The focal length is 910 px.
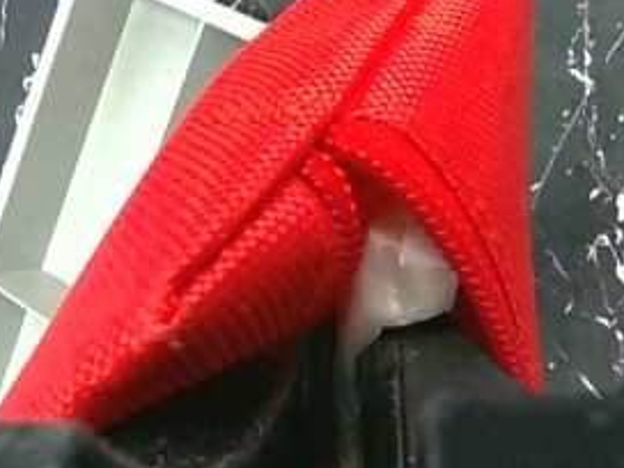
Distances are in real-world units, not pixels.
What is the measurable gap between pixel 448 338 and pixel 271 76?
38 millimetres

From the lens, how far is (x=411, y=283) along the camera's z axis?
0.106m

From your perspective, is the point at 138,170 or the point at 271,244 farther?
the point at 138,170

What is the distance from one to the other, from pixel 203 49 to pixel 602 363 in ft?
0.614

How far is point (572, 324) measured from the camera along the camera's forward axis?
0.313 m

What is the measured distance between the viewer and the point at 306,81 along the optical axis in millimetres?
106

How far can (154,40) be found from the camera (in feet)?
1.292

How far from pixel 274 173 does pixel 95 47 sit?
0.322 metres

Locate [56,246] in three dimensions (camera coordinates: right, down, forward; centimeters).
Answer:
(-11.5, 0.5, 42.4)

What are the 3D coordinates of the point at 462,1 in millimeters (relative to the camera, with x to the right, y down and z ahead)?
(21, -32, 121)

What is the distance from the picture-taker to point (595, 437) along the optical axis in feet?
0.109

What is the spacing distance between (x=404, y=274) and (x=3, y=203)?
32.5 cm

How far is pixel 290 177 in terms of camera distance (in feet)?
0.313

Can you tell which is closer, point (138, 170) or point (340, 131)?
point (340, 131)

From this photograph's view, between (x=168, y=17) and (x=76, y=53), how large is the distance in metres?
0.041

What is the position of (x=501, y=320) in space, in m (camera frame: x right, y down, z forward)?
(0.023, 0.010, 0.107)

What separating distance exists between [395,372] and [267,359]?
1.4 cm

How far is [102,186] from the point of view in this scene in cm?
41.2

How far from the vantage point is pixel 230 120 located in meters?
0.107

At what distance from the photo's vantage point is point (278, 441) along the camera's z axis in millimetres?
82
